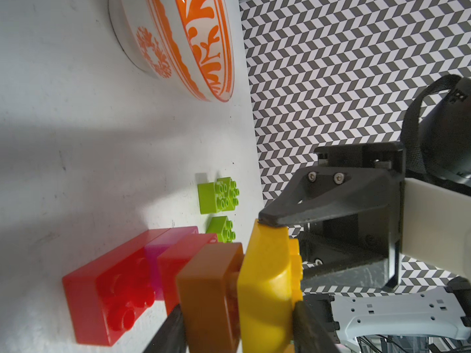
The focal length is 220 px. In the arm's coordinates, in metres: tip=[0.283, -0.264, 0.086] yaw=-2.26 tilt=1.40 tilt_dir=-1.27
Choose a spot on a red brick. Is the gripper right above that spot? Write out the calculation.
Red brick: pixel (105, 298)
Spot straight below the gripper: (131, 308)
Error right in the image ≈ -0.015 m
Error up in the image ≈ 0.004 m
Image right, in the arm's axes = (cos(yaw), sin(yaw)) = (cos(-2.26), sin(-2.26)) = (-0.636, -0.772)
Image up, in the arm's axes = (-sin(yaw), cos(yaw)) = (0.772, -0.636)
Move = error right · image right + error up · image up = -0.015 · (-0.636, -0.772) + 0.004 · (0.772, -0.636) = (0.013, 0.009) m
Goal = tip + move = (0.283, -0.264) + (0.013, 0.009) = (0.296, -0.255) m
Length of the move = √(0.013² + 0.009²) = 0.016 m
Lined up (within 0.02 m)? 0.016 < 0.02, so yes
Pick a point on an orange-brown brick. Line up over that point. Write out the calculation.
Orange-brown brick: pixel (210, 304)
Spot straight below the gripper: (131, 308)
Error right in the image ≈ -0.021 m, ignoring height (the point only appears right of the landing spot because of the viewpoint)
Error up in the image ≈ 0.001 m
Image right, in the arm's axes = (cos(yaw), sin(yaw)) = (cos(-2.26), sin(-2.26)) = (-0.636, -0.772)
Image up, in the arm's axes = (-sin(yaw), cos(yaw)) = (0.772, -0.636)
Move = error right · image right + error up · image up = -0.021 · (-0.636, -0.772) + 0.001 · (0.772, -0.636) = (0.014, 0.016) m
Goal = tip + move = (0.283, -0.264) + (0.014, 0.016) = (0.297, -0.248) m
Length of the move = √(0.014² + 0.016²) = 0.021 m
Already lined up (within 0.02 m)? 0.021 ≥ 0.02, so no
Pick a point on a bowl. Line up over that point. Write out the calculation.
Bowl: pixel (132, 20)
Spot straight below the gripper: (131, 308)
Error right in the image ≈ -0.053 m
Error up in the image ≈ 0.132 m
Image right, in the arm's axes = (cos(yaw), sin(yaw)) = (cos(-2.26), sin(-2.26)) = (-0.636, -0.772)
Image up, in the arm's axes = (-sin(yaw), cos(yaw)) = (0.772, -0.636)
Move = error right · image right + error up · image up = -0.053 · (-0.636, -0.772) + 0.132 · (0.772, -0.636) = (0.136, -0.043) m
Goal = tip + move = (0.283, -0.264) + (0.136, -0.043) = (0.419, -0.307) m
Length of the move = √(0.136² + (-0.043)²) = 0.143 m
Already lined up (within 0.02 m)? 0.143 ≥ 0.02, so no
